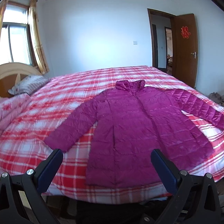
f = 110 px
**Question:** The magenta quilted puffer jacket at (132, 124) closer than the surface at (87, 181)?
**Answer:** No

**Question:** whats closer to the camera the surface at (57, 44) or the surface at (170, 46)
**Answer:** surface at (57, 44)

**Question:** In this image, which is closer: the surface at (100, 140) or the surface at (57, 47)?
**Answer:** surface at (100, 140)

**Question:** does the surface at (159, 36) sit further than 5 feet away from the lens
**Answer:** Yes

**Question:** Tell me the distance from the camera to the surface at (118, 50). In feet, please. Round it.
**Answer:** 7

